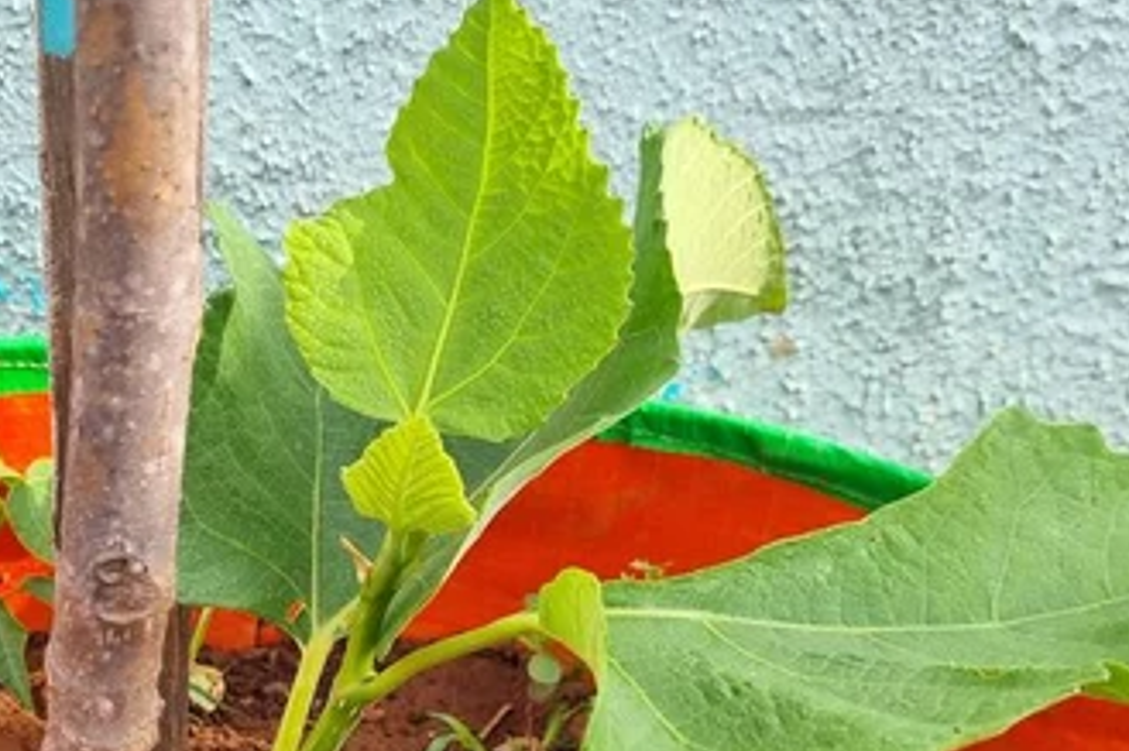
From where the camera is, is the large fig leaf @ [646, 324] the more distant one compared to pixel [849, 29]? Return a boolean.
False

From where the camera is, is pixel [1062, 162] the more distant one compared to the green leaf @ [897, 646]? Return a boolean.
True

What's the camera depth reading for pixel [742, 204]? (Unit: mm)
651 millimetres

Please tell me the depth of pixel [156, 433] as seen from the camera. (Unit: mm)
579 millimetres

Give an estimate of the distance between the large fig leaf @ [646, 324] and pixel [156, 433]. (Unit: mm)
128 millimetres

